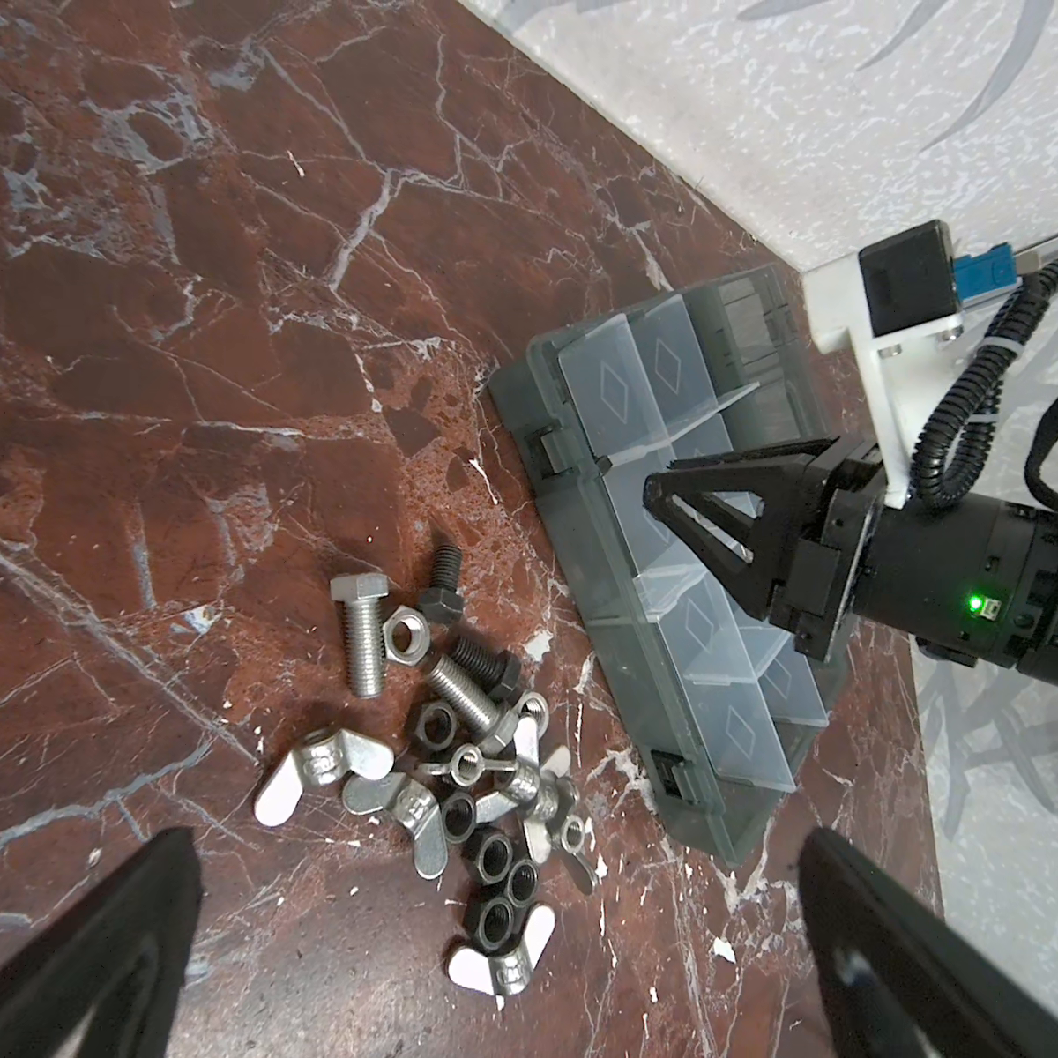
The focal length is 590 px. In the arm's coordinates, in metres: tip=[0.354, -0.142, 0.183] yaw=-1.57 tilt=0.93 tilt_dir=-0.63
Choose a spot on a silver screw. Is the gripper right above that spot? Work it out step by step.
Silver screw: at (358, 589)
Where the gripper would land: (212, 764)
Gap right in the image ~ 0.043 m
Gap up in the image ~ 0.063 m
Image right, in the arm's axes = (cos(yaw), sin(yaw)) = (cos(-1.57), sin(-1.57)) = (0.001, -1.000)
Image up, in the arm's axes = (-sin(yaw), cos(yaw)) = (1.000, 0.001)
Move = gap right * image right + gap up * image up = 0.043 * (0.001, -1.000) + 0.063 * (1.000, 0.001) = (0.063, -0.043) m
Goal = tip + move = (0.354, -0.142) + (0.063, -0.043) = (0.417, -0.185) m
Length of the move = sqrt(0.063**2 + (-0.043)**2) = 0.076 m
Lined up (within 0.02 m)? 0.076 >= 0.02, so no
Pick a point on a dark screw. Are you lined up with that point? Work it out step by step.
Dark screw: at (487, 666)
Where the gripper would land: (212, 764)
Gap right in the image ~ 0.117 m
Gap up in the image ~ 0.035 m
Image right, in the arm's axes = (cos(yaw), sin(yaw)) = (cos(-1.57), sin(-1.57)) = (0.001, -1.000)
Image up, in the arm's axes = (-sin(yaw), cos(yaw)) = (1.000, 0.001)
Move = gap right * image right + gap up * image up = 0.117 * (0.001, -1.000) + 0.035 * (1.000, 0.001) = (0.035, -0.117) m
Goal = tip + move = (0.354, -0.142) + (0.035, -0.117) = (0.389, -0.259) m
Length of the move = sqrt(0.035**2 + (-0.117)**2) = 0.122 m
Lined up (within 0.02 m)? 0.122 >= 0.02, so no
